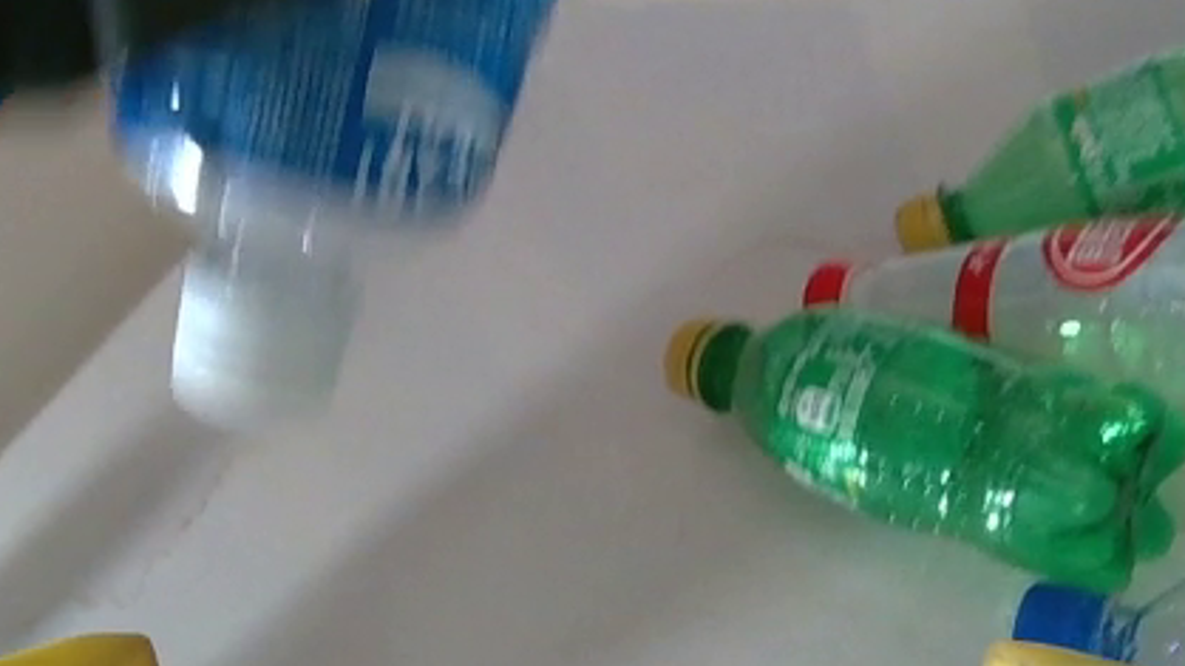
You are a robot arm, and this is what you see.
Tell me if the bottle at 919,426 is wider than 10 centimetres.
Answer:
Nope
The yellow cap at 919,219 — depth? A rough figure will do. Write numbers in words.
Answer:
Thirty-nine centimetres
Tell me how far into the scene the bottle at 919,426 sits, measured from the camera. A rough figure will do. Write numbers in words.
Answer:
Thirty centimetres
